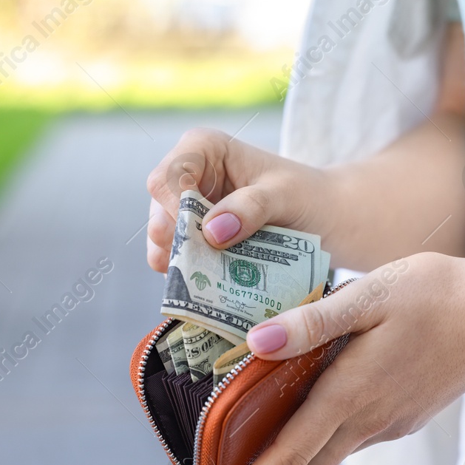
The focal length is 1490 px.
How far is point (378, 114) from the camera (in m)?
0.803
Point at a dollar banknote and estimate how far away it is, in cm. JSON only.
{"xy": [236, 273], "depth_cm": 64.5}
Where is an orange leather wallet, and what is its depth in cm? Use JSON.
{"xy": [222, 409], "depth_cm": 58.6}
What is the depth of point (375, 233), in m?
0.737
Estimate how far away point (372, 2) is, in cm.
77.6
